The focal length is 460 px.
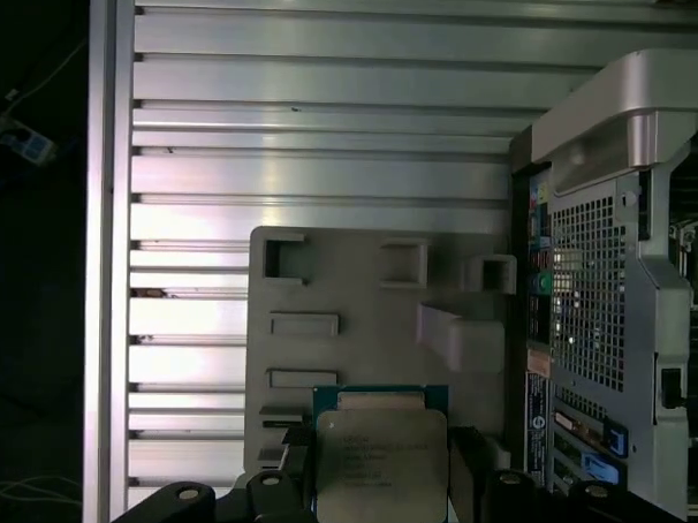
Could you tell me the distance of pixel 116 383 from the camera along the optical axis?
0.378m

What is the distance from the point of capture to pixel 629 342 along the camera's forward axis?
0.239 m

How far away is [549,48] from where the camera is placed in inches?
15.44

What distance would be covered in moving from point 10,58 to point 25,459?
3.446 feet

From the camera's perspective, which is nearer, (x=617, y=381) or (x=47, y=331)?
(x=617, y=381)

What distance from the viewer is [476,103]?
39.0 centimetres

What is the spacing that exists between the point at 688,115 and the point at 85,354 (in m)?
0.443

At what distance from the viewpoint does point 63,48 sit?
1.212 meters

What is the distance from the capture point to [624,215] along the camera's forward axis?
24.7cm

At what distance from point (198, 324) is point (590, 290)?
29.6 cm

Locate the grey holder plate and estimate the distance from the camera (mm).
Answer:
(368, 298), 379 mm

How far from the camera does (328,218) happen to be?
38.6cm

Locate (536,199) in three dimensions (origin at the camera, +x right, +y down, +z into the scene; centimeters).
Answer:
(14.9, -4.9, 36.1)

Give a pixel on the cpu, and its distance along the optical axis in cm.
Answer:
[381, 469], 14.1 cm

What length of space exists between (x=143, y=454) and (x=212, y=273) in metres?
0.163

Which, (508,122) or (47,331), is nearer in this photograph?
(508,122)

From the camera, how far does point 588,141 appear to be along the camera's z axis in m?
0.274

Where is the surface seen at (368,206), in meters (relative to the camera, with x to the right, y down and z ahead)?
(0.016, -0.046, 0.387)
